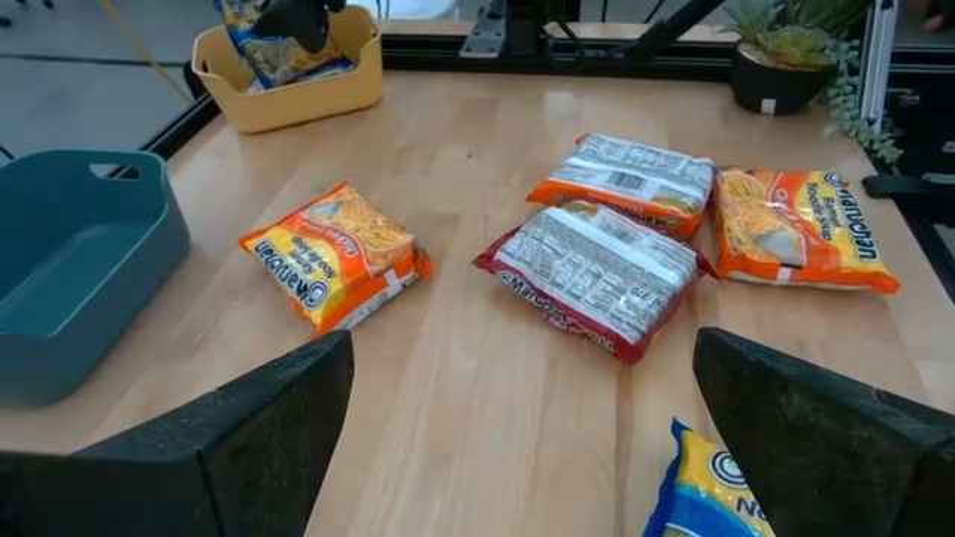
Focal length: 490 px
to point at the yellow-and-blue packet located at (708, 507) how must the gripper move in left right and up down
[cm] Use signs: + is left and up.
[-9, -12]

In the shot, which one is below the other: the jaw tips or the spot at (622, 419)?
the spot at (622, 419)

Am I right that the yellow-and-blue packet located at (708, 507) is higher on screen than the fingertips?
no

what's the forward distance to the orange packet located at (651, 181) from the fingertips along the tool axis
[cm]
30

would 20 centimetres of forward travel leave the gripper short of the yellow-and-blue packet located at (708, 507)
no

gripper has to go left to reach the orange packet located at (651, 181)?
no

